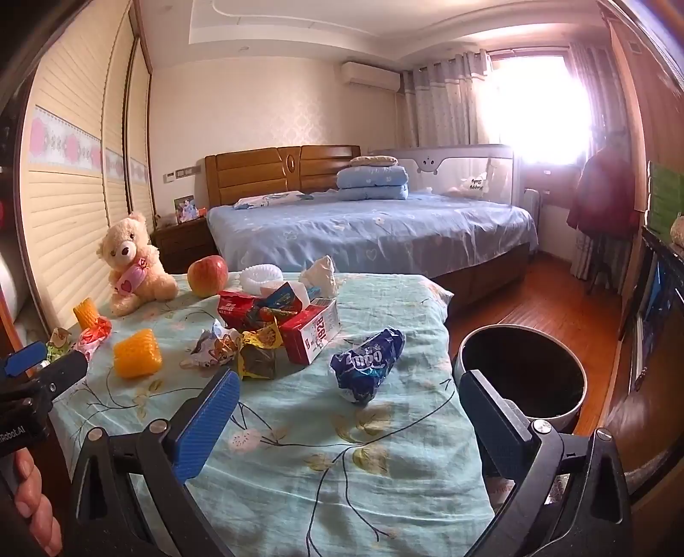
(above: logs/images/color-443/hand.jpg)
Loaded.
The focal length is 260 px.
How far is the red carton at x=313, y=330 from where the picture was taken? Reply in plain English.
It's 0.304 m away.

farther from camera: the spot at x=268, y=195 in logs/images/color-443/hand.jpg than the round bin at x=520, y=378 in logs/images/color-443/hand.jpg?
yes

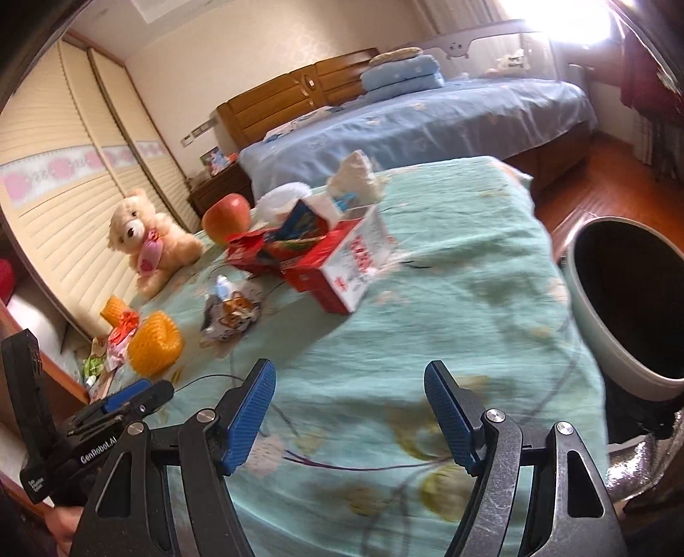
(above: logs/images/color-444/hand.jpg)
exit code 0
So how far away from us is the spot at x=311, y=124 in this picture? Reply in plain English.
Close to 1.654 m.

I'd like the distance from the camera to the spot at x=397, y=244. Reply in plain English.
About 0.242 m from the camera.

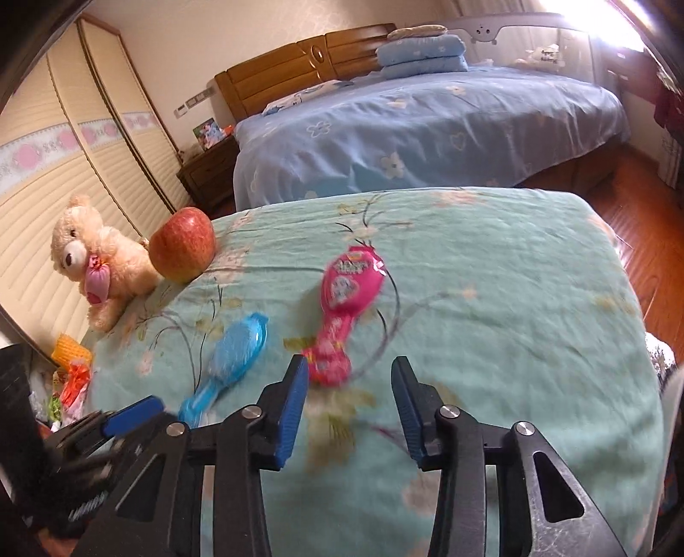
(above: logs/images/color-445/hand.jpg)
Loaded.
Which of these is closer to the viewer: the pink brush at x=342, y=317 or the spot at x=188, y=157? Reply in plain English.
It's the pink brush at x=342, y=317.

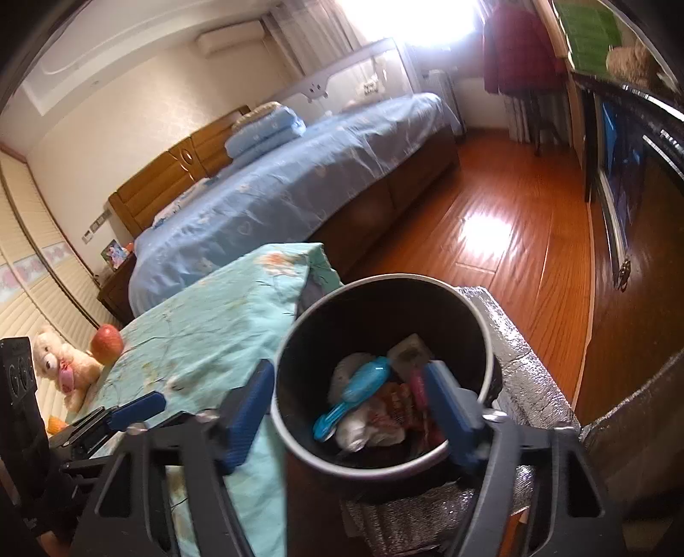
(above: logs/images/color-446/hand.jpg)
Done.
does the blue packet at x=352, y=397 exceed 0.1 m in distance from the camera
yes

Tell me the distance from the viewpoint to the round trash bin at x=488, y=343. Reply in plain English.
About 0.183 m.

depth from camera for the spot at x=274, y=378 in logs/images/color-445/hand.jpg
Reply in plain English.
That's 0.159 m.

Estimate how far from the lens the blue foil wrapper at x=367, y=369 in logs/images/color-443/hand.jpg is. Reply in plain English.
The depth is 0.232 m.

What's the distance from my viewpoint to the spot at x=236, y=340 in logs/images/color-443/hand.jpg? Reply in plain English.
It's about 0.308 m away.

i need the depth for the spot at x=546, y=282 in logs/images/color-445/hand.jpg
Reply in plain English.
Its depth is about 0.134 m.

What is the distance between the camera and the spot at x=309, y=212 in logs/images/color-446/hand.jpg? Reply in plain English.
I'd estimate 0.774 m.

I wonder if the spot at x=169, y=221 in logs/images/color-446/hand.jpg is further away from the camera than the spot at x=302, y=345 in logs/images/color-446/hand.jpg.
yes

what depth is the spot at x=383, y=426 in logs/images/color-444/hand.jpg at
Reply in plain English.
Roughly 0.132 m from the viewpoint.

